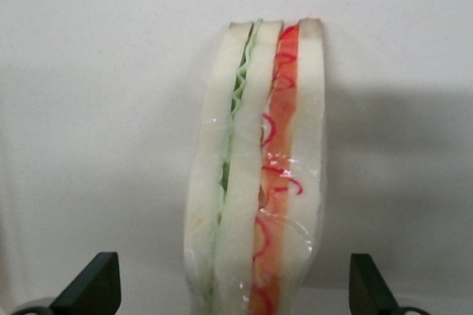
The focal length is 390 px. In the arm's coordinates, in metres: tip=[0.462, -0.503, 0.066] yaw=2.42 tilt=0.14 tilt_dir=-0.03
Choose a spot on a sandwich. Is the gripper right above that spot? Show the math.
Sandwich: pixel (259, 189)
Going straight down, the gripper lands at: (238, 258)
Gap right in the picture ≈ 0.012 m
Gap up in the picture ≈ 0.038 m
Picture right, in the arm's axes = (cos(yaw), sin(yaw)) = (cos(2.42), sin(2.42)) = (-0.751, 0.661)
Picture up, in the arm's axes = (-sin(yaw), cos(yaw)) = (-0.661, -0.751)
Move = gap right × picture right + gap up × picture up = 0.012 × (-0.751, 0.661) + 0.038 × (-0.661, -0.751) = (-0.034, -0.021) m
New position = tip + move = (0.462, -0.503) + (-0.034, -0.021) = (0.428, -0.524) m
Distance to move = √((-0.034)² + (-0.021)²) = 0.040 m
Lined up (within 0.02 m)? 0.040 ≥ 0.02, so no
